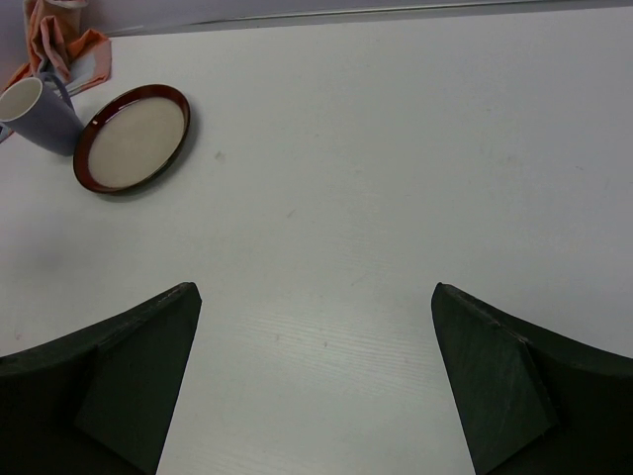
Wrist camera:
Roughly how far is the point at x=413, y=45 from the point at x=585, y=58 in the actual scene (cm)? Digits only. Answer: 20.4
Is it the point at x=585, y=58 or the point at x=176, y=110 that's closer to the camera? Answer: point at x=585, y=58
What depth does the camera see the point at x=413, y=45 at (cm)? Digits only. Answer: 53.1
I'm trying to figure out if the point at x=75, y=111 or the point at x=73, y=160 is closer to the camera. Which? Answer: point at x=73, y=160
Estimate the camera's range to the point at x=482, y=276. In cm, please. Digits only. Answer: 37.7
